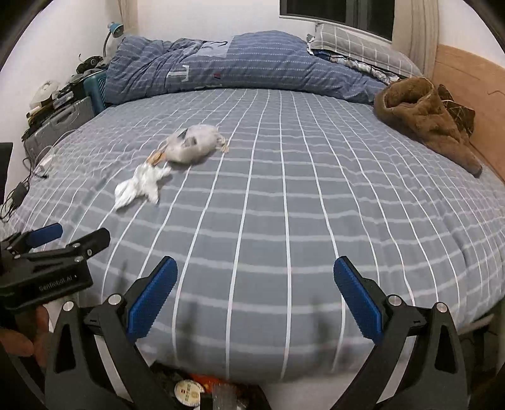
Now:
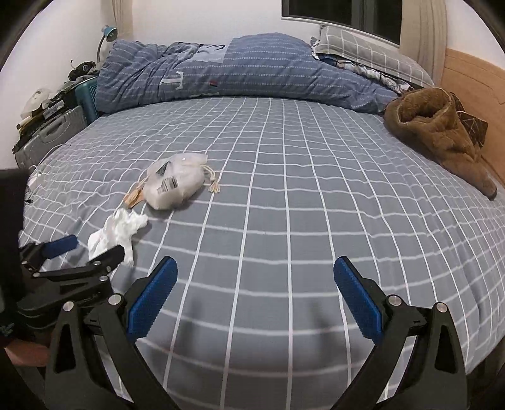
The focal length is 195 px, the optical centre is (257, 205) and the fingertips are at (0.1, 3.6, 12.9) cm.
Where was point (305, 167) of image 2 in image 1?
[300, 150]
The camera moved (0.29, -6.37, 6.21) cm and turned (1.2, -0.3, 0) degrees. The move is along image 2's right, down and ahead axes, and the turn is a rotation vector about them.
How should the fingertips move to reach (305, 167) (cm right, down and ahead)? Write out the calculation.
In image 1: (300, 150)
Lens distortion: too large to triangulate
Depth by eye: about 32.1 cm
Right of the camera: about 8.2 cm
Down from the camera: about -6.5 cm
Offset = (right, down, depth) - fingertips = (8.2, -6.5, 32.1) - (0.1, 3.6, 12.9) = (8.1, -10.1, 19.2) cm
Between the fingers? no
